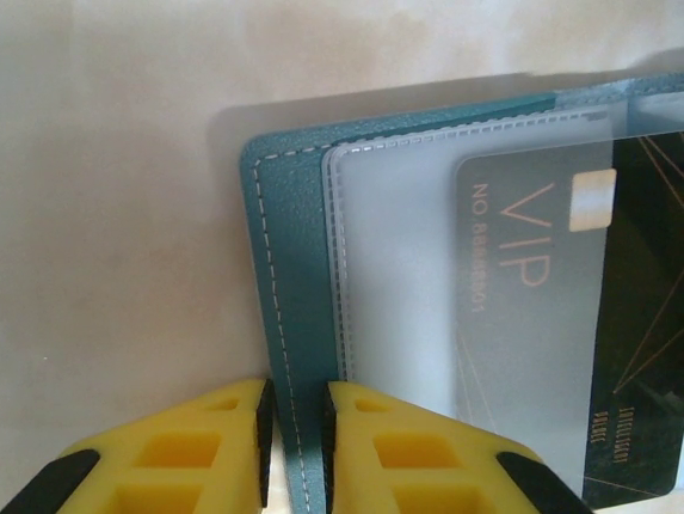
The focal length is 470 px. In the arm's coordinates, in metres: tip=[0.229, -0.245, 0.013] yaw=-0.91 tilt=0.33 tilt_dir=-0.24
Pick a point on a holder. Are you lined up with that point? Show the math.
Holder: pixel (278, 239)
Going straight down, the gripper lands at: (298, 402)
Gap right in the image ≈ -0.004 m
Gap up in the image ≈ 0.034 m
Image right, in the arm's axes = (cos(yaw), sin(yaw)) = (cos(-0.91), sin(-0.91)) = (0.614, -0.790)
Image up, in the arm's axes = (-sin(yaw), cos(yaw)) = (0.790, 0.614)
Move = gap right * image right + gap up * image up = -0.004 * (0.614, -0.790) + 0.034 * (0.790, 0.614) = (0.024, 0.024) m
Goal = tip + move = (0.229, -0.245) + (0.024, 0.024) = (0.253, -0.221) m
Distance to move = sqrt(0.024^2 + 0.024^2) = 0.034 m
Lined up (within 0.02 m)? 0.034 >= 0.02, so no
